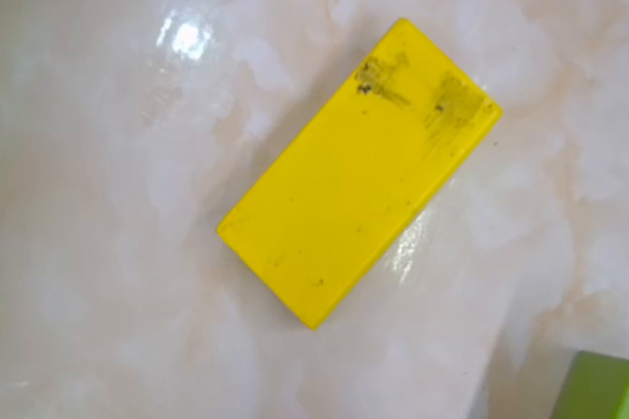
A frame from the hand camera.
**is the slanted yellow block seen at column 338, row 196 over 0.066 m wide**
no

